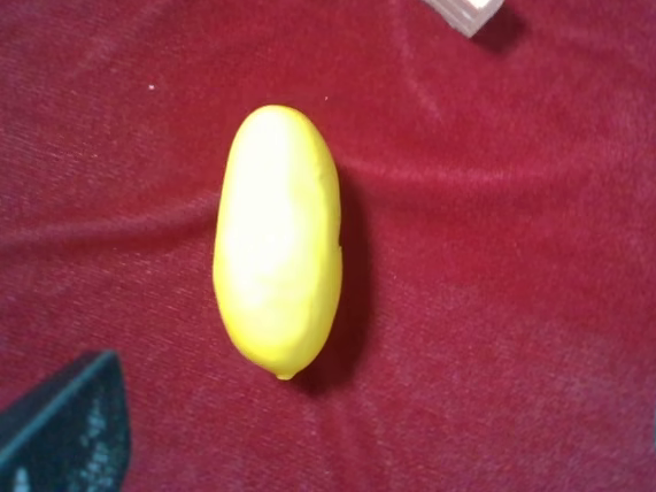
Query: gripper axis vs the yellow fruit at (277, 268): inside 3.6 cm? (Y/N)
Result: N
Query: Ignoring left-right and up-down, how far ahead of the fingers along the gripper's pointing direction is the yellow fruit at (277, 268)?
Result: About 16.2 cm
